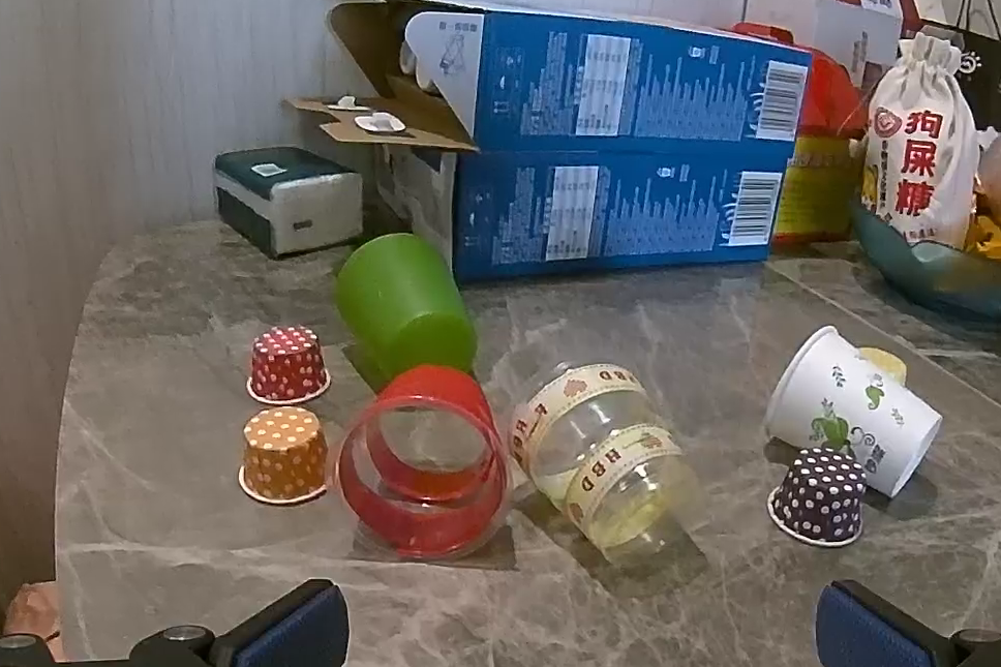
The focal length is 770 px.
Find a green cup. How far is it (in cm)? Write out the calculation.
Pixel: (403, 303)
Edges: (352, 335), (458, 291)
Span in pixels = √((458 - 352)² + (335 - 291)²) = 115 px
Actual span ≈ 6.4 cm
Distance from the camera = focal length × actual span / span in pixels = 770 × 6.4 / 115 = 42.9 cm
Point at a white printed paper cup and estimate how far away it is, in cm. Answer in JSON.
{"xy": [851, 410], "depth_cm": 36.9}
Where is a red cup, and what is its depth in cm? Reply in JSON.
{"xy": [424, 461], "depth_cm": 30.3}
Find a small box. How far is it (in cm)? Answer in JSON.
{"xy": [285, 200], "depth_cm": 56.0}
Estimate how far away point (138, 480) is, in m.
0.33
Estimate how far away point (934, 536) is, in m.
0.36
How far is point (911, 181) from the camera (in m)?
0.58
